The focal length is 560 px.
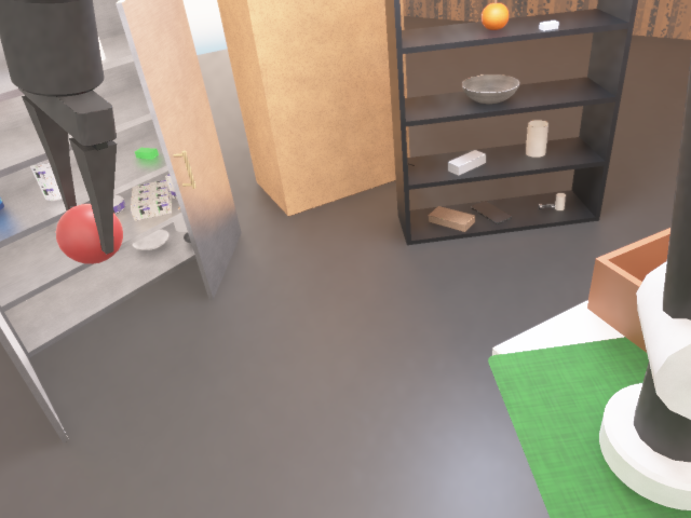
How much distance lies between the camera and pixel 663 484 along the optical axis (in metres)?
0.45

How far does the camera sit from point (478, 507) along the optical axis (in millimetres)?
1114

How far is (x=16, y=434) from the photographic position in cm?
141.4

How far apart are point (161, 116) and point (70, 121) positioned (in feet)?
3.64

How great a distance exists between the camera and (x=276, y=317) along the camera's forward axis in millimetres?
1672

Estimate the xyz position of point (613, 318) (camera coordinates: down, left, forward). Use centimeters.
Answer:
(7.0, -31.3, 64.0)

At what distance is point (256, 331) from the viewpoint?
1631mm

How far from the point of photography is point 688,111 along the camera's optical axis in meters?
0.33

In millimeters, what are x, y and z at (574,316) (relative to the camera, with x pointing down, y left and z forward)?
(70, -279, 668)

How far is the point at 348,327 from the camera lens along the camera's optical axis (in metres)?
1.60

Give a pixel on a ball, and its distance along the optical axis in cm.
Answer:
(84, 235), 51.2 cm

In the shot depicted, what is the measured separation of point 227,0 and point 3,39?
167.8 cm

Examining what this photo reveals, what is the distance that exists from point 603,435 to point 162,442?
1102 mm

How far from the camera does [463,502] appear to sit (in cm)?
112.7
